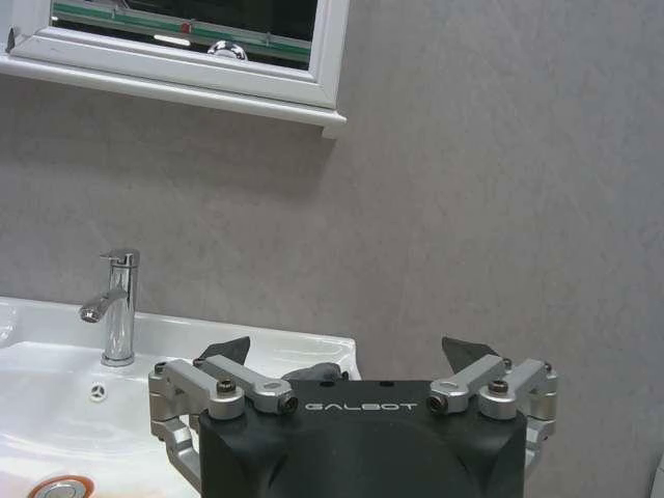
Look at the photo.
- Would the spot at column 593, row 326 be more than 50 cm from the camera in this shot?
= Yes.
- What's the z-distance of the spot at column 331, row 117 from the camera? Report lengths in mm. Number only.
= 621
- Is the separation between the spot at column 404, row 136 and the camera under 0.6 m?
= No.
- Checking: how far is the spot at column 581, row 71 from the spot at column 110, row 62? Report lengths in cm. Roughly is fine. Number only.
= 82
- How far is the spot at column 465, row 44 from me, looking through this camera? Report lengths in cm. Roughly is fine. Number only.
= 74
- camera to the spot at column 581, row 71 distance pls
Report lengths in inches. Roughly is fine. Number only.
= 30
